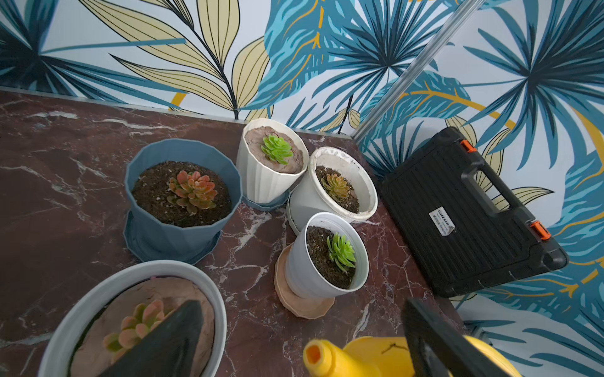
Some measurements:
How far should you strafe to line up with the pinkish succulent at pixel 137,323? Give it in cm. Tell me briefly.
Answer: Estimate: 14.5cm left.
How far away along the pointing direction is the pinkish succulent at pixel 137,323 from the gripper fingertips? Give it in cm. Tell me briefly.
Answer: 5.3cm ahead.
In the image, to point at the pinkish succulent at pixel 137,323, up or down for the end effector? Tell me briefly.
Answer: Down.
